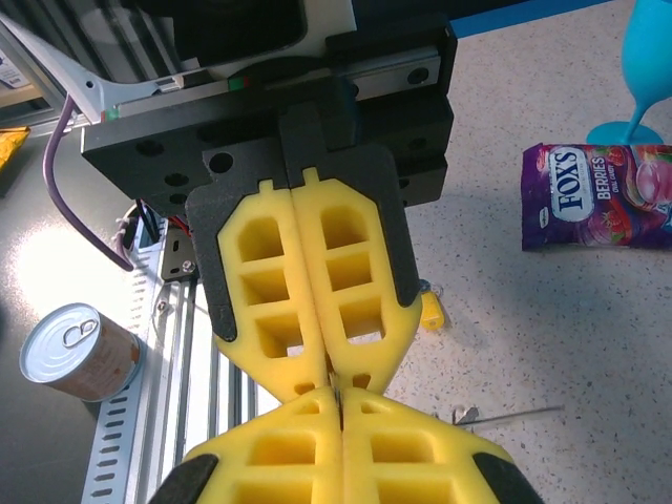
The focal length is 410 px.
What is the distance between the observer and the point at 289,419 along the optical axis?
75 mm

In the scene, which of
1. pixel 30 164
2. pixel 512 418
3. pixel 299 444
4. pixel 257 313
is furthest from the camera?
pixel 30 164

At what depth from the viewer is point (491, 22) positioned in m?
0.647

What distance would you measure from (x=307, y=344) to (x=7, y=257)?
1.988ft

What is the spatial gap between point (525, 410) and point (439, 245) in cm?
17.2

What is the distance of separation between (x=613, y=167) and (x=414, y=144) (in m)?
0.366

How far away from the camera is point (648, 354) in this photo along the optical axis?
0.328m

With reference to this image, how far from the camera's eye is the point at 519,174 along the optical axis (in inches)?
17.89

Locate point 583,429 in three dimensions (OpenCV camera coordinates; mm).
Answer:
(185, 131, 306)

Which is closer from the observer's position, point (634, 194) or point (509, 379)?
point (509, 379)

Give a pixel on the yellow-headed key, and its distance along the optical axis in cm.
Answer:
[432,312], 36.9 cm

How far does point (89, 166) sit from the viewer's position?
613 mm

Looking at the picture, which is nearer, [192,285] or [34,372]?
[34,372]

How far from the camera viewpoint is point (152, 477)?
342 mm

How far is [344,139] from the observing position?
0.100 meters

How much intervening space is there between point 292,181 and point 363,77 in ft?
0.129

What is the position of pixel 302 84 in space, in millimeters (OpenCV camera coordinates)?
(-9, -44, 105)

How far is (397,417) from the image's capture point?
75 millimetres

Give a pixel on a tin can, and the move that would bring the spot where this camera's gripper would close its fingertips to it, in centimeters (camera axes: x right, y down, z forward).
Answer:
[75, 352], offset (-22.8, 4.8, 25.8)
